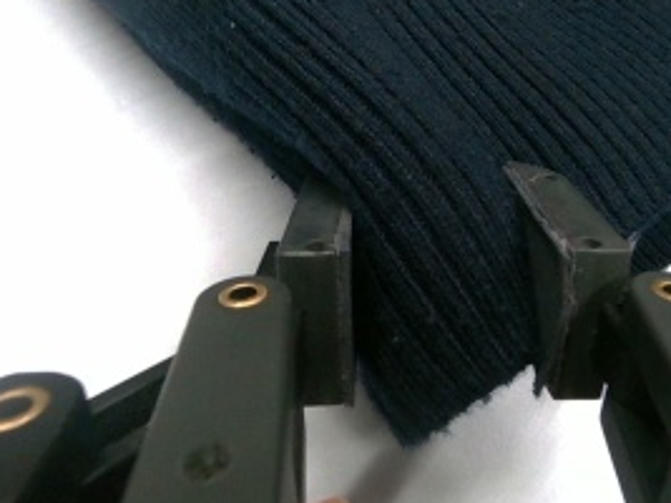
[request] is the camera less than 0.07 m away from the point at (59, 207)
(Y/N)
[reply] N.
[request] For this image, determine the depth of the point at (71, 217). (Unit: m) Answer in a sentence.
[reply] Relative to the camera, the point at (71, 217) sits at a depth of 0.117 m.
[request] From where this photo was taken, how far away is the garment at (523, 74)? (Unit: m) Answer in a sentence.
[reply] Measured from the camera, the garment at (523, 74) is 0.106 m away.
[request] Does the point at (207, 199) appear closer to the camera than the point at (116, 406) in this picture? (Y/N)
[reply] N.
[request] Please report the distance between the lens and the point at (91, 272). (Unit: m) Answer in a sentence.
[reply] Measured from the camera, the point at (91, 272) is 0.112 m away.
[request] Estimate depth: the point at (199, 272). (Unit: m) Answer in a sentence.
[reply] The range from the camera to the point at (199, 272) is 0.114 m.
